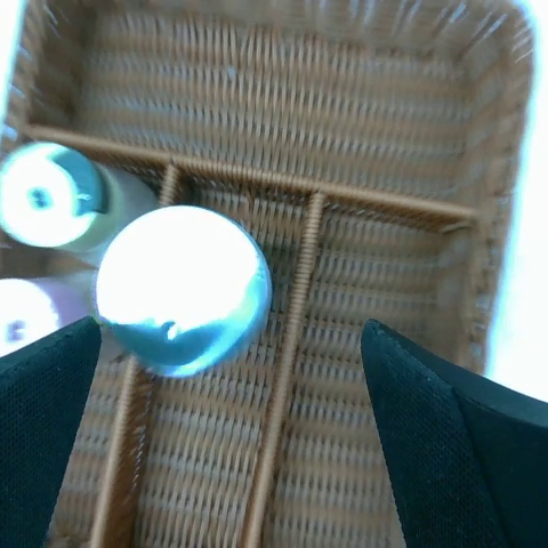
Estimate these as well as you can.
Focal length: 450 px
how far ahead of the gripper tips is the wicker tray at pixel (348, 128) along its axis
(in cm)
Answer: That'd be 18.3 cm.
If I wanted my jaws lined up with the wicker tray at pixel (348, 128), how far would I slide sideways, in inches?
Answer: About 2.9 in to the right.
